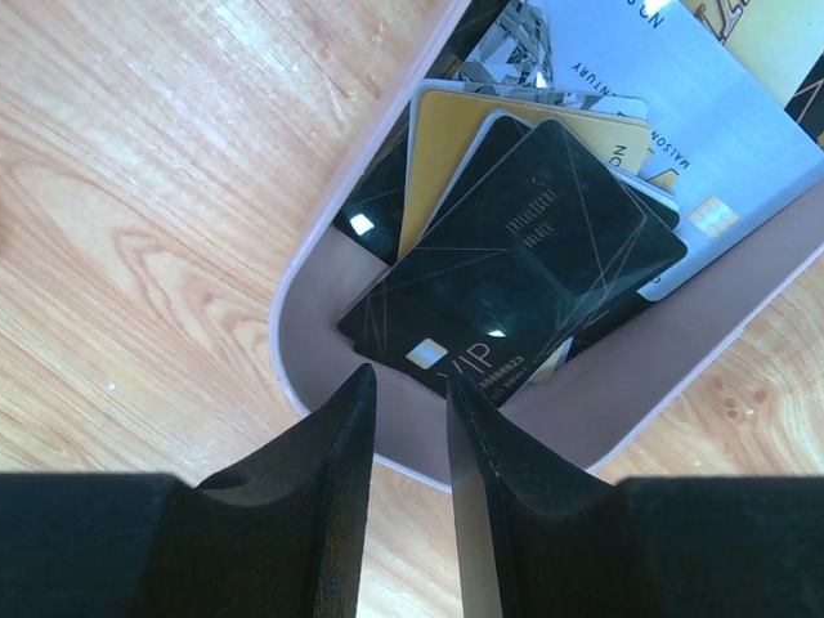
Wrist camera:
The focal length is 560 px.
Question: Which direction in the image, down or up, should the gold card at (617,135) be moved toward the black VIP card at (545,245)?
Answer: Down.

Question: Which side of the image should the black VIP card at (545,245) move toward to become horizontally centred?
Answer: Left.

